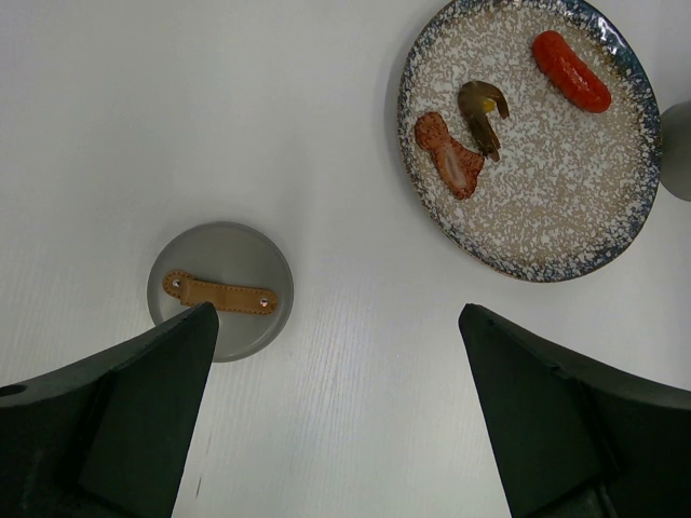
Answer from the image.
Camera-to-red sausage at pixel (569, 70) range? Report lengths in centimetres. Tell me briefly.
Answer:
I'd say 37.3 centimeters.
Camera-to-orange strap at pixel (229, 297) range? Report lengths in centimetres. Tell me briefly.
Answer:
I'd say 30.5 centimeters.
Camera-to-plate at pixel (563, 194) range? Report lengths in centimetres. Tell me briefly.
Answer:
I'd say 39.6 centimeters.
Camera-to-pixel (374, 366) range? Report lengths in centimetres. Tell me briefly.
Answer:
I'd say 35.6 centimeters.
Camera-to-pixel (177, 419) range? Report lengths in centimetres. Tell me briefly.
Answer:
I'd say 11.5 centimeters.
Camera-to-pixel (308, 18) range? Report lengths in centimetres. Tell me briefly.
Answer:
I'd say 35.5 centimeters.
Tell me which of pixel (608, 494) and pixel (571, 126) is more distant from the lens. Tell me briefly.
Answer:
Pixel (571, 126) is deeper.
